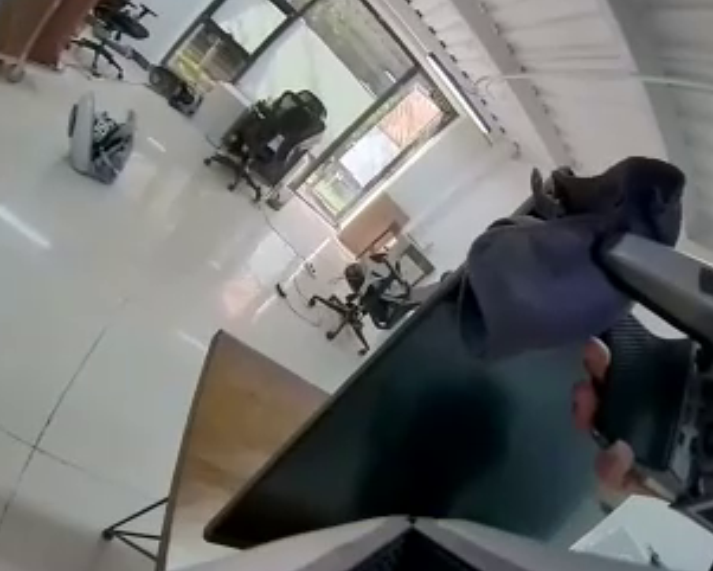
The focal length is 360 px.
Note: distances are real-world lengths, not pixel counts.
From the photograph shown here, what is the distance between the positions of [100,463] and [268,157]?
9.706 ft

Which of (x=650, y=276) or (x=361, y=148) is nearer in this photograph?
(x=650, y=276)

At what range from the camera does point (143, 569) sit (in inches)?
26.33

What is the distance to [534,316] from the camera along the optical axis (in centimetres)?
15.3

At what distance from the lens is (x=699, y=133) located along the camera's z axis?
1683 millimetres

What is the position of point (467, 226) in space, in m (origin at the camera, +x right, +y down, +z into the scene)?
(1.399, -0.781, 4.457)

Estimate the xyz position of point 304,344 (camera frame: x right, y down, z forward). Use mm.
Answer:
(-335, 371, 2254)

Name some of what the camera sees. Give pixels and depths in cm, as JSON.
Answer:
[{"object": "cloth", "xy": [567, 257], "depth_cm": 15.9}, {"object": "monitor", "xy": [418, 437], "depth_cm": 22.8}]

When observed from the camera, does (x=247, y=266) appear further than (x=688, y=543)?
Yes

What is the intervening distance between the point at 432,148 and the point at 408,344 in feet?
17.601

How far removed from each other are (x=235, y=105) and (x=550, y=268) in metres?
4.358

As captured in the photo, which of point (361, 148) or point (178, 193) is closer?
point (178, 193)

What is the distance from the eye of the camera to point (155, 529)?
2.534 ft

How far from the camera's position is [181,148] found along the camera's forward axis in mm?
3118

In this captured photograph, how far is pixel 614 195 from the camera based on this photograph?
16.3cm

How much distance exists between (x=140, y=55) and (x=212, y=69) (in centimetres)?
90.5

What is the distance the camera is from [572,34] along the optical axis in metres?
2.160

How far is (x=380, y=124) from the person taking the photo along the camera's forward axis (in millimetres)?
5140
